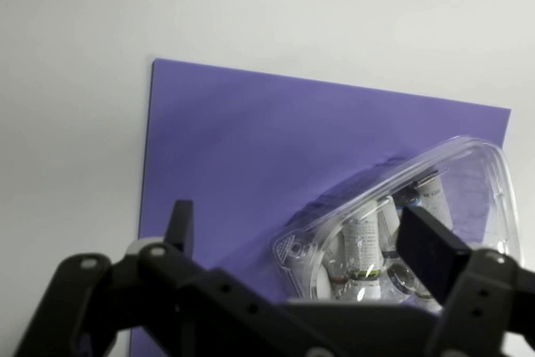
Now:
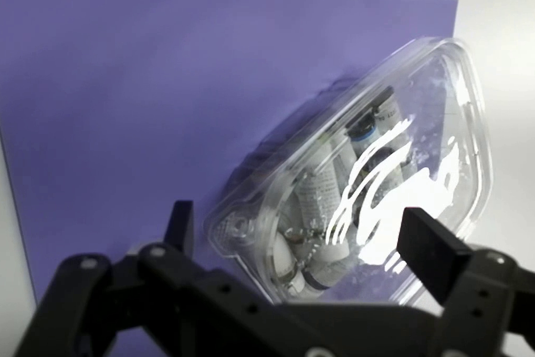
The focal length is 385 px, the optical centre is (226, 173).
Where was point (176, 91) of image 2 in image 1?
[265, 145]
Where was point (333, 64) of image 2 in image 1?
[390, 145]
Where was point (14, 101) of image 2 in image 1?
[160, 133]
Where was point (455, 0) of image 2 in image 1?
[507, 110]
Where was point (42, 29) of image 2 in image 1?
[188, 90]
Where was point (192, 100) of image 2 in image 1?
[275, 153]
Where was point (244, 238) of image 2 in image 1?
[298, 259]
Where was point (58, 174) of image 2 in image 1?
[173, 187]
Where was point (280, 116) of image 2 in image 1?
[339, 178]
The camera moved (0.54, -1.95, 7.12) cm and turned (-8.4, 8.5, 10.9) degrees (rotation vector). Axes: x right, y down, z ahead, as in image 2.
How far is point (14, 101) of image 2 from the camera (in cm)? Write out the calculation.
In image 1: (160, 133)
Lens distortion: small
Without the rotation = (160, 133) rotated by (8.4, -8.5, -10.9) degrees = (85, 92)
Shift in x = 85 - 14 = 71 px
Pixels from centre = 85 - 226 = -141 px
Depth = (focal length * move right - pixels from centre * move ahead) / shift = (385 * 0.54 - (-141) * 7.12) / 71 = (207.9 - (-1003.92)) / 71 = 1211.82 / 71 = 17.1 cm
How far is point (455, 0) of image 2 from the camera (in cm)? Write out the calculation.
In image 1: (507, 110)
Lens distortion: small
Without the rotation = (507, 110) rotated by (8.4, -8.5, -10.9) degrees = (417, 14)
Shift in x = 417 - 455 = -38 px
Pixels from centre = 417 - 226 = 191 px
Depth = (focal length * move right - pixels from centre * move ahead) / shift = (385 * 0.54 - 191 * 7.12) / (-38) = (207.9 - 1359.92) / (-38) = -1152.02 / (-38) = 30.3 cm
